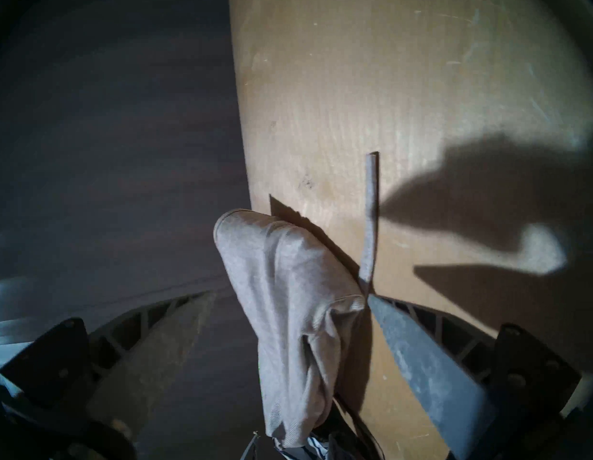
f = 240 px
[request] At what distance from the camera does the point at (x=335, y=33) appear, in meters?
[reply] roughly 0.138 meters
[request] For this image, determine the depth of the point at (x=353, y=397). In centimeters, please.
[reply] roughly 24.2 centimeters
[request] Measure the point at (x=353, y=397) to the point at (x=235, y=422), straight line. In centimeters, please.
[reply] roughly 215.8 centimeters
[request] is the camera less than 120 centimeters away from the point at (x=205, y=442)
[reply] no
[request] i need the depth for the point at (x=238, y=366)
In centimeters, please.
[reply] roughly 146.3 centimeters
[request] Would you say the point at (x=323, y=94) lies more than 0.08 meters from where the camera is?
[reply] yes
